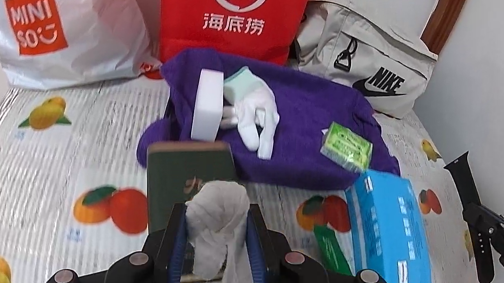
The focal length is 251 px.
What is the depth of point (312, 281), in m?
0.061
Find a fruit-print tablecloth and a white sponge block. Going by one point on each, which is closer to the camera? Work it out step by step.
Fruit-print tablecloth: pixel (28, 190), depth ≈ 22.6 cm
White sponge block: pixel (207, 101), depth ≈ 28.1 cm
Depths: 22.6 < 28.1
Closer: fruit-print tablecloth
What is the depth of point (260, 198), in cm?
27.8
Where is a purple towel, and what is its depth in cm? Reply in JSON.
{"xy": [306, 125], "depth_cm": 36.4}
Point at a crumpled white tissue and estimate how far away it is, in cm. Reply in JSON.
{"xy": [219, 255], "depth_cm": 11.1}
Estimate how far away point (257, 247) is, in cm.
8.3
